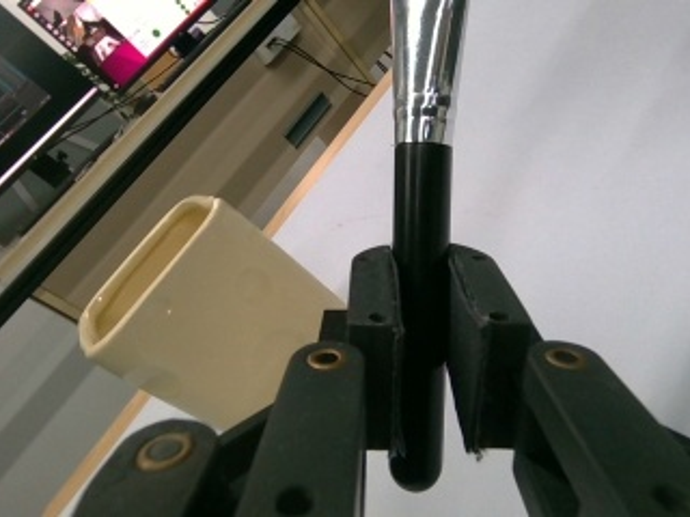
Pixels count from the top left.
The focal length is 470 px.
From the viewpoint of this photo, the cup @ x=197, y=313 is 19 cm away.
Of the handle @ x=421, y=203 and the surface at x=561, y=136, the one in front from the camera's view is the handle @ x=421, y=203.
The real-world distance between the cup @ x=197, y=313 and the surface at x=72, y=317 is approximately 132 cm.
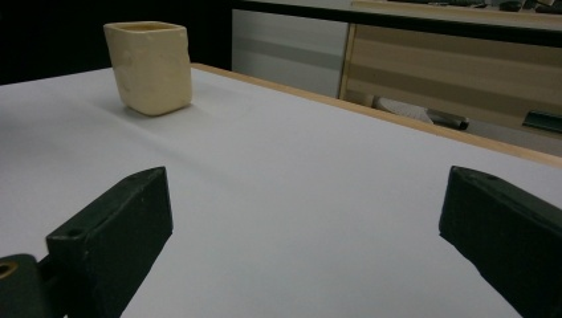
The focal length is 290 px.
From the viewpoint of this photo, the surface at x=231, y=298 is 17 cm away.
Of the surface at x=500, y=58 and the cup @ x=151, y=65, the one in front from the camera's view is the cup @ x=151, y=65.
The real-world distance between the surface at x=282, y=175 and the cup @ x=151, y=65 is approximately 22 cm.
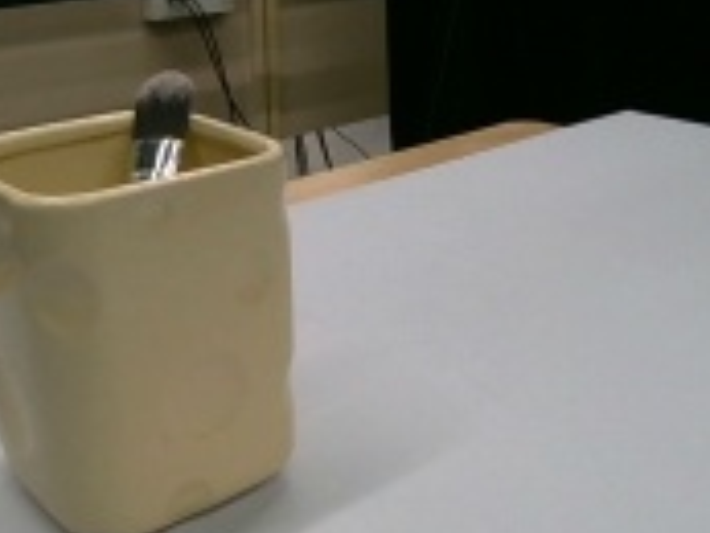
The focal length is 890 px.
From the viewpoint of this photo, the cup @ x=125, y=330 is 23 cm away.
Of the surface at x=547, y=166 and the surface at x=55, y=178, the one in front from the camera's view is the surface at x=55, y=178.
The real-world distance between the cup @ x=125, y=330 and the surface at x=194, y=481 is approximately 6 cm.
